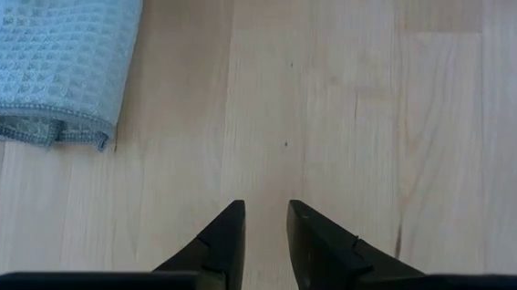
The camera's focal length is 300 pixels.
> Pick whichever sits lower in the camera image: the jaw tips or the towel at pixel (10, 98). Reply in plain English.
The jaw tips are lower in the camera image.
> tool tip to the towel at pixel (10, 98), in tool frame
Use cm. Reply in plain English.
About 12.2 centimetres to the left, 3.8 centimetres up and 5.0 centimetres forward.
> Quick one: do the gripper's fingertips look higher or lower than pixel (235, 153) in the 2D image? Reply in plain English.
In the 2D image, the gripper's fingertips appear lower than pixel (235, 153).
